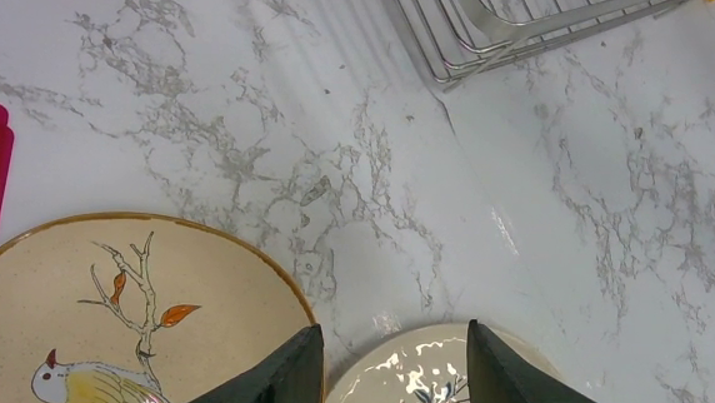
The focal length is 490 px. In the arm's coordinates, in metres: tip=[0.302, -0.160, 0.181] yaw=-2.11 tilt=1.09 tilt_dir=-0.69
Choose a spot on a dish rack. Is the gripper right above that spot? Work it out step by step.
Dish rack: at (531, 5)
Going straight down, the gripper lands at: (322, 355)
Error right in the image ≈ 0.162 m
Error up in the image ≈ 0.284 m
Image right, in the arm's axes = (cos(yaw), sin(yaw)) = (cos(-2.11), sin(-2.11)) = (-0.513, -0.858)
Image up, in the arm's axes = (-sin(yaw), cos(yaw)) = (0.858, -0.513)
Move = error right × image right + error up × image up = 0.162 × (-0.513, -0.858) + 0.284 × (0.858, -0.513) = (0.161, -0.285) m
New position = tip + move = (0.302, -0.160) + (0.161, -0.285) = (0.463, -0.445) m
Distance to move = √(0.161² + (-0.285)²) = 0.327 m
Lined up (within 0.02 m)? 0.327 ≥ 0.02, so no
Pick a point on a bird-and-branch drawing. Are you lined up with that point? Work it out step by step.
Bird-and-branch drawing: at (106, 398)
Going straight down, the gripper lands at: (322, 355)
Error right in the image ≈ -0.117 m
Error up in the image ≈ -0.025 m
Image right, in the arm's axes = (cos(yaw), sin(yaw)) = (cos(-2.11), sin(-2.11)) = (-0.513, -0.858)
Image up, in the arm's axes = (-sin(yaw), cos(yaw)) = (0.858, -0.513)
Move = error right × image right + error up × image up = -0.117 × (-0.513, -0.858) + (-0.025) × (0.858, -0.513) = (0.039, 0.113) m
New position = tip + move = (0.302, -0.160) + (0.039, 0.113) = (0.341, -0.047) m
Distance to move = √(0.039² + 0.113²) = 0.120 m
Lined up (within 0.02 m)? 0.120 ≥ 0.02, so no
